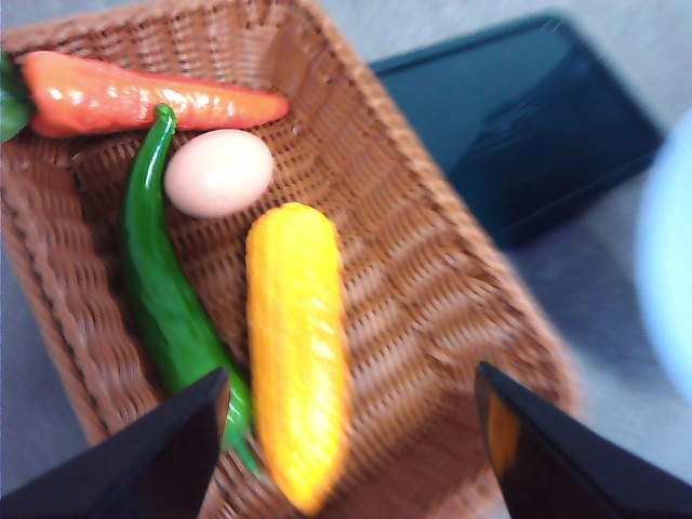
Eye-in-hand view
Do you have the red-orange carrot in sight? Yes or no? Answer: yes
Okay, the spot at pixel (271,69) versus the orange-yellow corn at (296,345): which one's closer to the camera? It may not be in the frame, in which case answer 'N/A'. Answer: the orange-yellow corn at (296,345)
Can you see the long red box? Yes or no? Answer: no
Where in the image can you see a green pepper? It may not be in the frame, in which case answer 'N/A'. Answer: (157,282)
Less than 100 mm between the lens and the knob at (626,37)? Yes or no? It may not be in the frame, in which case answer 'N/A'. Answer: N/A
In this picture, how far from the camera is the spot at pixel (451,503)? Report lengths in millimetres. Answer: 204 mm
